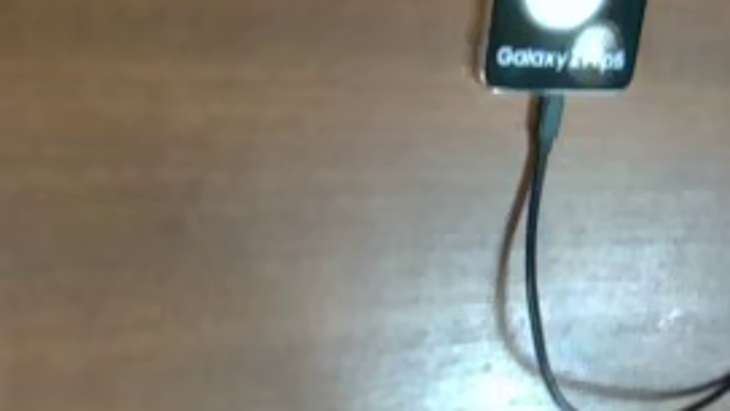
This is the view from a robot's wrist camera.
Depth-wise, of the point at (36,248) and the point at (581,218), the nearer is the point at (36,248).
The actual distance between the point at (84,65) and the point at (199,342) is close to 12.2 cm.
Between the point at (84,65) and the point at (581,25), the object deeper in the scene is the point at (581,25).
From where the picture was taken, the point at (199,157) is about 33.1 cm away.
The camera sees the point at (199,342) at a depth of 35.7 cm.
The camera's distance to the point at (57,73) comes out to 30.4 cm.
